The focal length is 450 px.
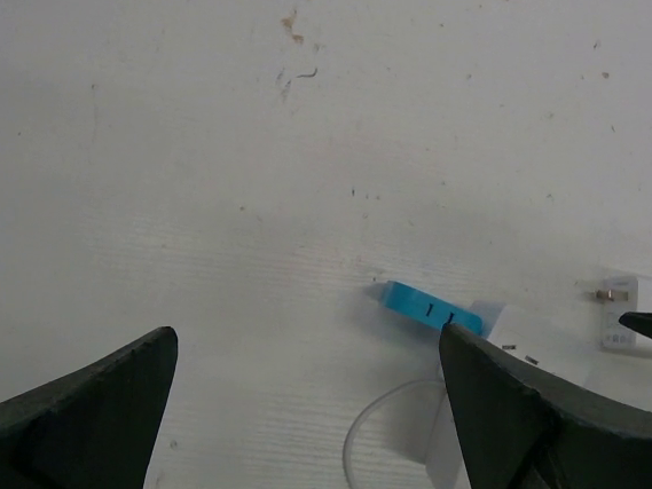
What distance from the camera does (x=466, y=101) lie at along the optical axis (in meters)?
0.344

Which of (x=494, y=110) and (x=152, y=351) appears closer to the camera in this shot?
(x=152, y=351)

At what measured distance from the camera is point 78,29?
0.975ft

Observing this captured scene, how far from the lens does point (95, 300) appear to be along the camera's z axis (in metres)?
0.274

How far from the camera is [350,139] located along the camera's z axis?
321 mm

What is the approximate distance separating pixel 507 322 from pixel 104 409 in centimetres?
20.6

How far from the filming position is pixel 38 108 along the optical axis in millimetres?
285

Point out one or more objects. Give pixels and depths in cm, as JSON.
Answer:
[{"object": "plug", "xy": [430, 308], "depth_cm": 24.6}]

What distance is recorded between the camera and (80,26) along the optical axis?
29.8cm

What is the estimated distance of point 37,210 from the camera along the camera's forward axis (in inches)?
10.86

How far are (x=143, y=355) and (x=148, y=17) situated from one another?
0.887ft

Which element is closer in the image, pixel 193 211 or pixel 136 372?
pixel 136 372

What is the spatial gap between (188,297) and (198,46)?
0.564ft

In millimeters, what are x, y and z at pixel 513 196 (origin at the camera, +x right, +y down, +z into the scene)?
(144, -37, 339)

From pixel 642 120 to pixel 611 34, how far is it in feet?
0.260

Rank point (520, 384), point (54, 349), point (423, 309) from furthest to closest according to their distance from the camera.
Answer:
point (54, 349) > point (423, 309) > point (520, 384)

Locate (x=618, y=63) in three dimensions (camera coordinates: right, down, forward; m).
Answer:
(0.250, -0.155, 0.377)

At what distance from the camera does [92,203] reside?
0.926 feet
